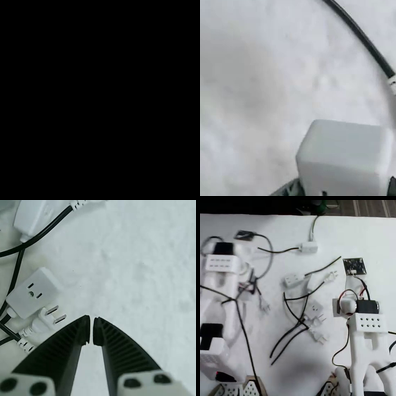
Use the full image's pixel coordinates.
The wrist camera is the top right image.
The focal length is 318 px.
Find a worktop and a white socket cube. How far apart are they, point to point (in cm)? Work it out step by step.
Worktop: pixel (201, 102), depth ≈ 19.4 cm
White socket cube: pixel (345, 152), depth ≈ 10.3 cm
Offset across the image ≈ 8.8 cm
Depth offset = 19.4 − 10.3 = 9.1 cm
Distance = √(offset across the image² + depth offset²) = √(8.8² + 9.1²) = 12.7 cm
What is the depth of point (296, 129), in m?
0.20
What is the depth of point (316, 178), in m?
0.11
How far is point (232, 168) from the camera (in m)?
0.21
